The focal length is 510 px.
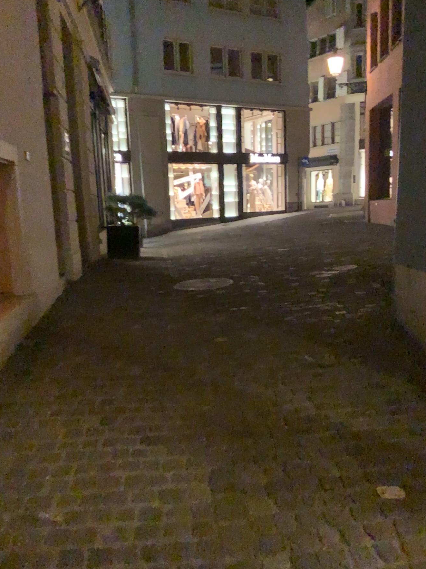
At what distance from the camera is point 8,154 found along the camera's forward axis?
3671 mm

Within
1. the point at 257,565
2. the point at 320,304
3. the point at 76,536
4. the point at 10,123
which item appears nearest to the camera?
the point at 257,565

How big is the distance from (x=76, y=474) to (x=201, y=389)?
0.99 metres

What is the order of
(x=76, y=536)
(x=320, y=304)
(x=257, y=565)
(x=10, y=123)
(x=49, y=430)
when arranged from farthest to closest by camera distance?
(x=320, y=304) → (x=10, y=123) → (x=49, y=430) → (x=76, y=536) → (x=257, y=565)

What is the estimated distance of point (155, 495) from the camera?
2119 mm

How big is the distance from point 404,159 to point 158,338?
220cm

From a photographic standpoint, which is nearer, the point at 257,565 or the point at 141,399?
the point at 257,565

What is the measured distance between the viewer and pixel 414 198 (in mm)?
3577

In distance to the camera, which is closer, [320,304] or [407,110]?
[407,110]

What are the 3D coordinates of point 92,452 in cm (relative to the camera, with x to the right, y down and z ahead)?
(-56, 78, 241)

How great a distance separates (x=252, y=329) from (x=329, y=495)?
6.70ft

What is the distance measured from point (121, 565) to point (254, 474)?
28.3 inches

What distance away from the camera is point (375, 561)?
1.76 metres

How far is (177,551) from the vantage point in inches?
72.0

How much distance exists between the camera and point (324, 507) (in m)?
2.02

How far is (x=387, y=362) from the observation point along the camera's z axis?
10.8ft

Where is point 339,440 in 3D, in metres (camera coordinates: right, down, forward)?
(0.61, 0.75, 2.48)

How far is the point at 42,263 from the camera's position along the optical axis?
4650mm

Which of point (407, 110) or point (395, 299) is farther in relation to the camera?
point (395, 299)

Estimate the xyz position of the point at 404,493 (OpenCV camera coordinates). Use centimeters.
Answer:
(78, 84, 208)

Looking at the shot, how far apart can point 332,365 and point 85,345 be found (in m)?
1.75

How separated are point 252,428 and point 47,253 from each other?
2.95 m

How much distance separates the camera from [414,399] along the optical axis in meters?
2.84
